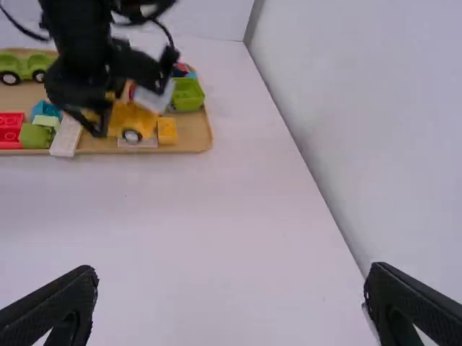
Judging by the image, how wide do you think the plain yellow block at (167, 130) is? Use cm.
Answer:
around 3.5 cm
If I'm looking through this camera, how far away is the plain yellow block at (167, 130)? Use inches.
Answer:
around 19.6 in
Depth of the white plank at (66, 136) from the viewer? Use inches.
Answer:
around 17.4 in
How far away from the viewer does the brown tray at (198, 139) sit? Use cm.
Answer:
around 53.5 cm
